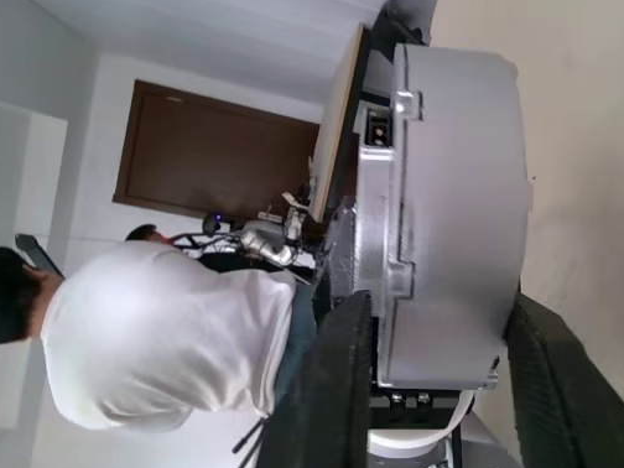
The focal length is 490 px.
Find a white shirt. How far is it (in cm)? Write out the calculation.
Position in the image: (154, 337)
Opposite edges: (44, 325), (281, 357)
Size in pixels = sqrt((281 - 44)^2 + (357 - 325)^2) = 239 px
Real size: about 50.3 cm
Depth = focal length * real size / size in pixels = 490 * 50.3 / 239 = 103.1 cm
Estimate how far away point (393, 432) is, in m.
0.191
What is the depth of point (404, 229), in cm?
8.7
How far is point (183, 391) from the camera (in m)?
1.102
